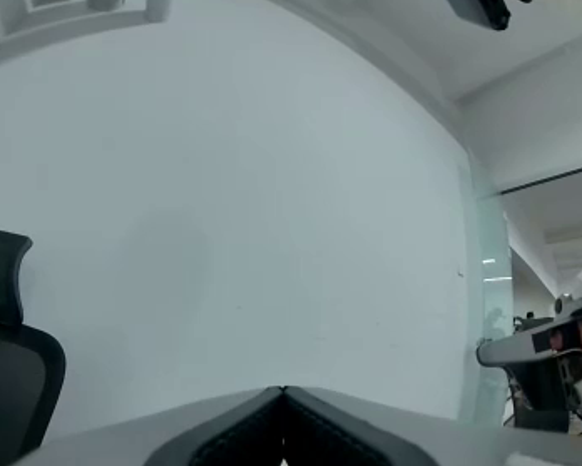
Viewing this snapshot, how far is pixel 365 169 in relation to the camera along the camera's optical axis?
1.061m

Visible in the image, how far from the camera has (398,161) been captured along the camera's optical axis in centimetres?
121.8

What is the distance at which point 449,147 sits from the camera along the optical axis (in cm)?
164.7

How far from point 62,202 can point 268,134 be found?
2.122ft

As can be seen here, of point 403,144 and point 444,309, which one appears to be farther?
point 403,144

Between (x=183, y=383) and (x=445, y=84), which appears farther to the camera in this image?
(x=445, y=84)

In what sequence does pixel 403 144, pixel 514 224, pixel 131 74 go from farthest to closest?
pixel 514 224, pixel 403 144, pixel 131 74

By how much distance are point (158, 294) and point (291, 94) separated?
866 mm

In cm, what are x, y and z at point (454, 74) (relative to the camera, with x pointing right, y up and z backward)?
(169.9, 172.4, -223.1)

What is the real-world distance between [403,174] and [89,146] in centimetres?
127.4

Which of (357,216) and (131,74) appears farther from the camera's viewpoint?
(357,216)

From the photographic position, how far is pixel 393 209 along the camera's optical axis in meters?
1.101

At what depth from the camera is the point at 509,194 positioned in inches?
79.63

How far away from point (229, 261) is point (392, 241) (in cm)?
70.8

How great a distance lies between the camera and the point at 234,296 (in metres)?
0.661

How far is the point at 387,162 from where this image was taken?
116.0 cm

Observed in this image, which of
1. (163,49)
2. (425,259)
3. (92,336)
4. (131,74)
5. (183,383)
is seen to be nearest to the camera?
(92,336)

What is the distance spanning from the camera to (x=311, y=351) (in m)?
0.731

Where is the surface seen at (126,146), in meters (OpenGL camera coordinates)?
(-0.442, 0.248, -0.607)

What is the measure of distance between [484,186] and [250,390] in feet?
7.338

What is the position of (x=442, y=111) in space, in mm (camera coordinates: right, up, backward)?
(1457, 1222, -2178)

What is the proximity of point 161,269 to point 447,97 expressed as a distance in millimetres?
3080

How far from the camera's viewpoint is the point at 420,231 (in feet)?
3.879
